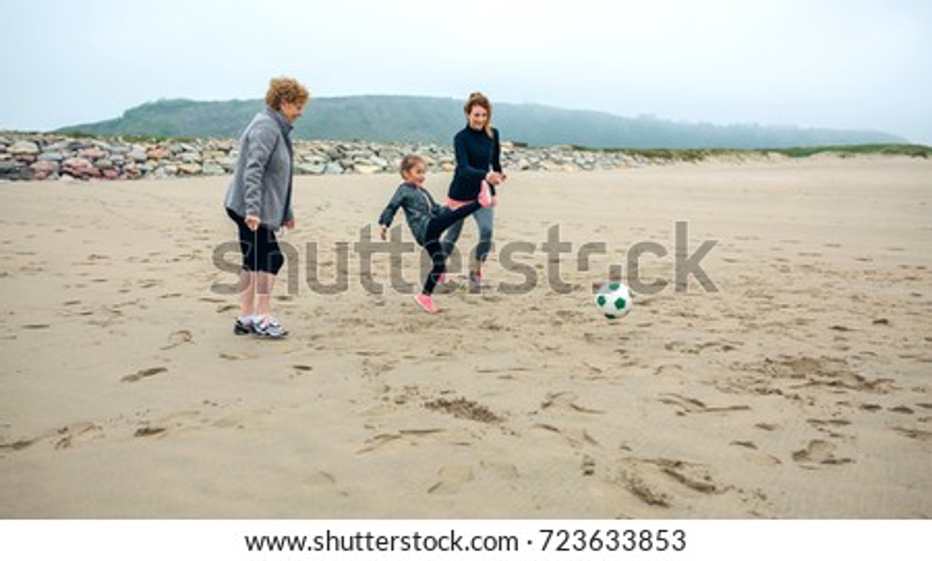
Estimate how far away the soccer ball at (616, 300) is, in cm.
509.4
